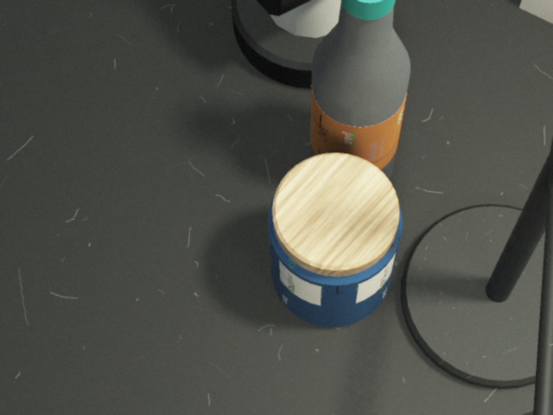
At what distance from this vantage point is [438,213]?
0.795 meters

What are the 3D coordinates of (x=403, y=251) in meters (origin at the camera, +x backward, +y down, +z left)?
(-0.784, 0.030, -0.088)

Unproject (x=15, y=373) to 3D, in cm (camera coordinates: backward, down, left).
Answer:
(-75.7, 11.1, 17.5)

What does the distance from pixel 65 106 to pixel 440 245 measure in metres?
0.294

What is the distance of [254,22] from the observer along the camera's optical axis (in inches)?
32.18

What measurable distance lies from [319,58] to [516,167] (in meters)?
0.207

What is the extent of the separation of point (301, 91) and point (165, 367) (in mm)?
229

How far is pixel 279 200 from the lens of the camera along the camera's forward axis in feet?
2.221

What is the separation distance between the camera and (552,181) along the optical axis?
0.572 meters

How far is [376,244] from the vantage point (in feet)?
2.182

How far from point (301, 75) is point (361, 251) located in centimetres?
19.5

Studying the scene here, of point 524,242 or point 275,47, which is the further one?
point 275,47

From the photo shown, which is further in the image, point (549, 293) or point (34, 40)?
point (34, 40)

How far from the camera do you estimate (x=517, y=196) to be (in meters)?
0.798

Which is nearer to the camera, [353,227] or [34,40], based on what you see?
[353,227]

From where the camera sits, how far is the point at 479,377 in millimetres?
735

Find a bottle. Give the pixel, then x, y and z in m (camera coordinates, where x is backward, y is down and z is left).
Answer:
[359, 85], at (-0.658, -0.072, -0.049)

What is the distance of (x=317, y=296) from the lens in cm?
70.1
